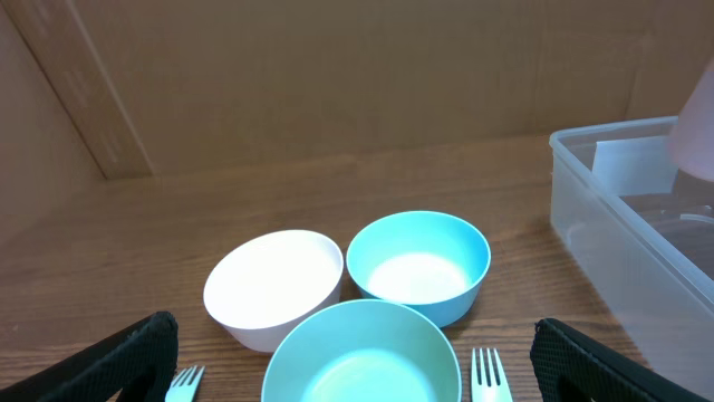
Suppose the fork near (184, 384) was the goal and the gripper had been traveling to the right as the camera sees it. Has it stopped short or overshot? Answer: Overshot
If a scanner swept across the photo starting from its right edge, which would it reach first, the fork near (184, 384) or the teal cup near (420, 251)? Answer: The teal cup
